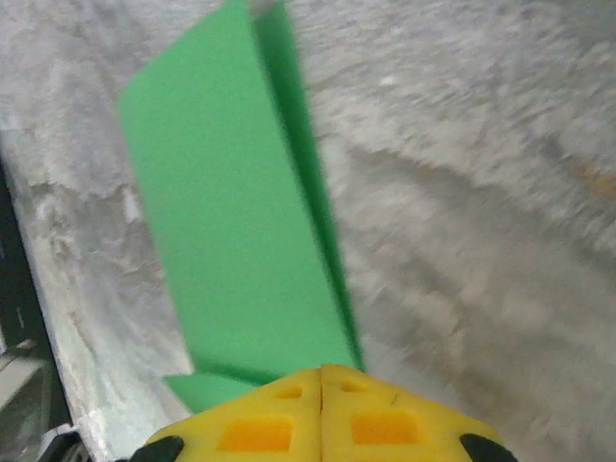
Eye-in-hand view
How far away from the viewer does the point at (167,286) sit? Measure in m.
~0.198 m
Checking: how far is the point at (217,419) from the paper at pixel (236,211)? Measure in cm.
~7.6 cm
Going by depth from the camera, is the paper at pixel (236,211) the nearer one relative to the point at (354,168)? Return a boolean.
false
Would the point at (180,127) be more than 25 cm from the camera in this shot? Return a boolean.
false
